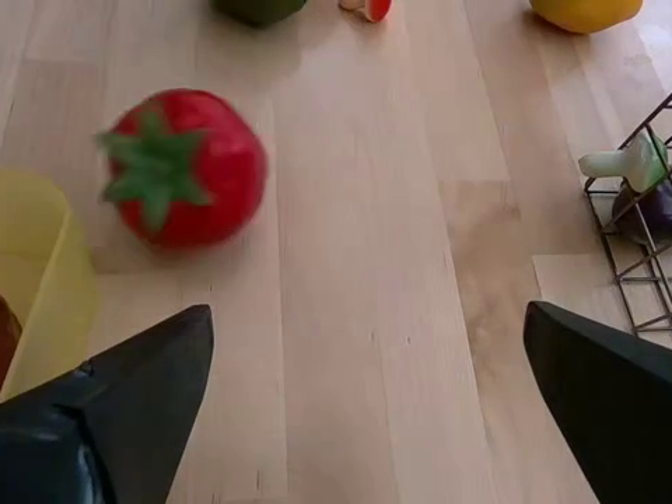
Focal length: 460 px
Horizontally speaking, is the tomato at pixel [188, 160] right of the tool tip? No
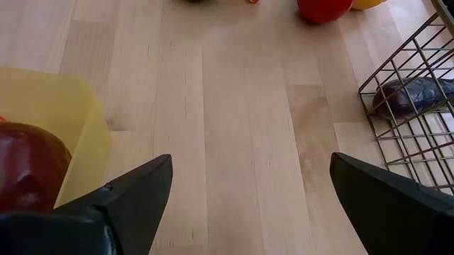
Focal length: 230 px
Horizontally speaking, is the red toy tomato at pixel [320, 10] right of the tool tip? Yes
